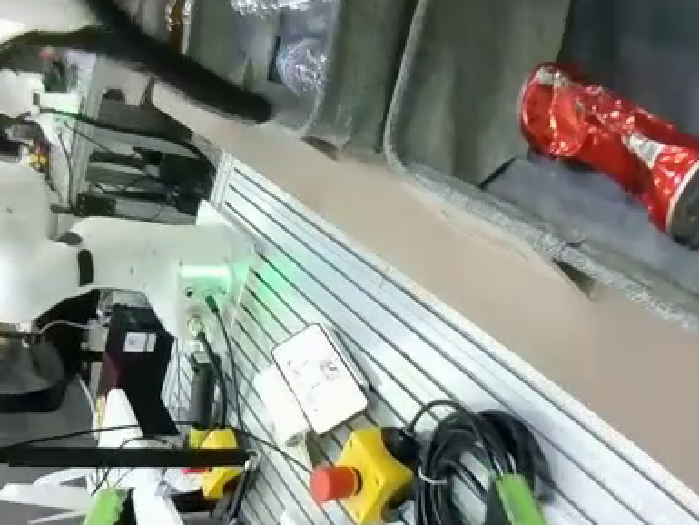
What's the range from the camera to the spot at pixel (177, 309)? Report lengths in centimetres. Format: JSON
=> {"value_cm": 100.7}
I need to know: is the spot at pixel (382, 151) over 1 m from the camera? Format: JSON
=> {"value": false}
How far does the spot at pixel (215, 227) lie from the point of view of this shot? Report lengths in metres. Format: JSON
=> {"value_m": 1.056}
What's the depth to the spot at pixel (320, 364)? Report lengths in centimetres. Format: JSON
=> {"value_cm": 76.0}
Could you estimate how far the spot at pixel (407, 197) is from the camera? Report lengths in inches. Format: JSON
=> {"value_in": 20.0}
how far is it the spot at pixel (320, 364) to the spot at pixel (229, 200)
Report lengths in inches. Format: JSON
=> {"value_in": 15.9}
